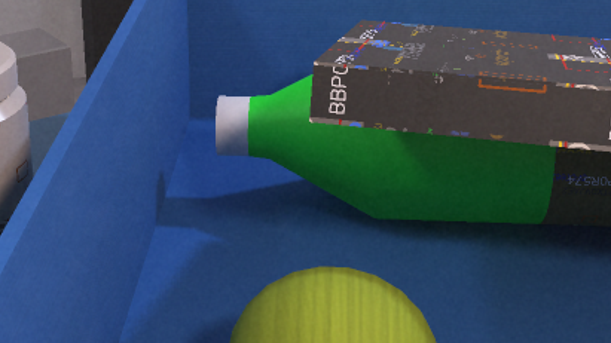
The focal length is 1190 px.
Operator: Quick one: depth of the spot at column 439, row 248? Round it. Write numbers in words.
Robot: fifty-seven centimetres
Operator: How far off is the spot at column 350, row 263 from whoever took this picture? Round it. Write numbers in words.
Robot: fifty-six centimetres
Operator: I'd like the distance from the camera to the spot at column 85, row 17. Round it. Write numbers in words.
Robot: two hundred seventy-two centimetres
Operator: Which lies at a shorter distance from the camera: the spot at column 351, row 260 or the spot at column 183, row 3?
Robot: the spot at column 351, row 260
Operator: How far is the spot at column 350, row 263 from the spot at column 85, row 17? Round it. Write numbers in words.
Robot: two hundred twenty-seven centimetres
